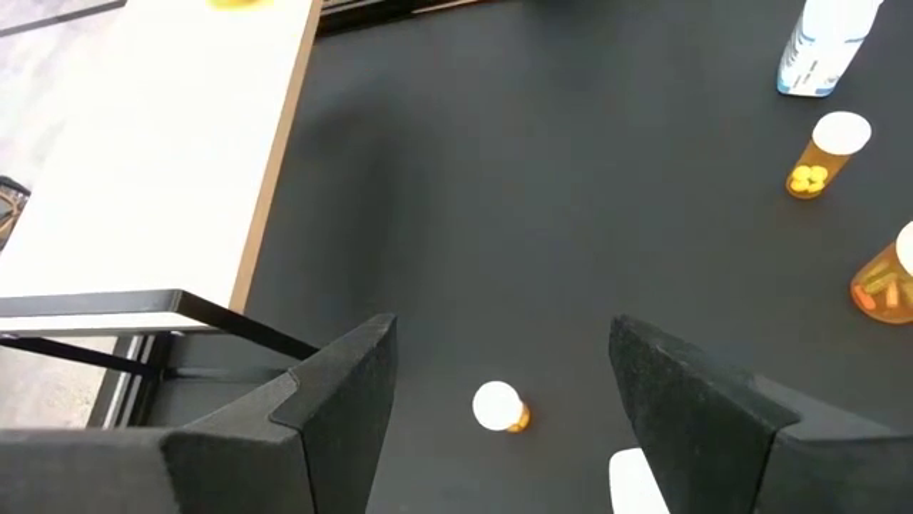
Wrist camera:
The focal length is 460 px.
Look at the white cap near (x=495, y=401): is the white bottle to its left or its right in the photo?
right
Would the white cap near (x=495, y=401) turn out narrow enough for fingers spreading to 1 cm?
no
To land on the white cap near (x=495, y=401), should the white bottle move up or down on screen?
down
